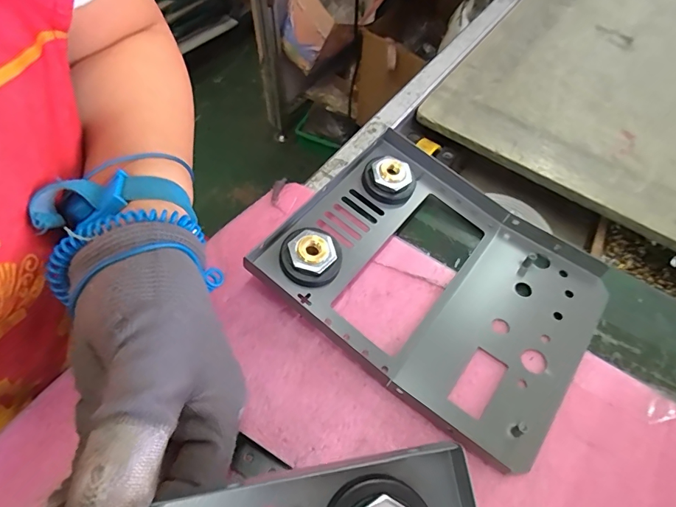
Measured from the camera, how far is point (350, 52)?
1146 millimetres

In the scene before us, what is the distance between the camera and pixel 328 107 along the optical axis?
131.1 cm

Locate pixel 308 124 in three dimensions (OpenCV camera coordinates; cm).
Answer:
(-9.2, -40.3, 134.3)

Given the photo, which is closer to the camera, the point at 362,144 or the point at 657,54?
the point at 362,144

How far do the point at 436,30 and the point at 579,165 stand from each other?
908 mm

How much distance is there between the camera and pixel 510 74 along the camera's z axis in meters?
0.429

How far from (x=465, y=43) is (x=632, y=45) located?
18.3 centimetres

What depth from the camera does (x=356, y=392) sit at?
246 mm

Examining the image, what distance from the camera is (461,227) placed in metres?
0.314

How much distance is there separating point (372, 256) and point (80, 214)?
0.169 m

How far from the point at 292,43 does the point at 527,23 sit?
835 millimetres

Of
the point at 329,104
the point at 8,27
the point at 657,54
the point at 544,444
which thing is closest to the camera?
the point at 8,27

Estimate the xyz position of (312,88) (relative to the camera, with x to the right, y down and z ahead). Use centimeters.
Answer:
(-8.2, -53.6, 140.3)

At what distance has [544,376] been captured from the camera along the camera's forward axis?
0.249 meters

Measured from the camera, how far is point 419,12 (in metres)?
1.140

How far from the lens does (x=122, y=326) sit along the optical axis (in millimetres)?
159

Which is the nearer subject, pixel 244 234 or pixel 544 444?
pixel 544 444

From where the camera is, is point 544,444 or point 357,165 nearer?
point 544,444

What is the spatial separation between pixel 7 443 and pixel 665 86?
57.8 centimetres

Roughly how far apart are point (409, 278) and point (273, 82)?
1.135 meters

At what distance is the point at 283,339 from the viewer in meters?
0.257

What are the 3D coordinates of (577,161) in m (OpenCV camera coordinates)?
(0.204, -0.079, 0.366)

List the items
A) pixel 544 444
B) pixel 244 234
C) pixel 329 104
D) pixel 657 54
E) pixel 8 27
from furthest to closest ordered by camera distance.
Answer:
pixel 329 104 > pixel 657 54 > pixel 244 234 > pixel 544 444 > pixel 8 27
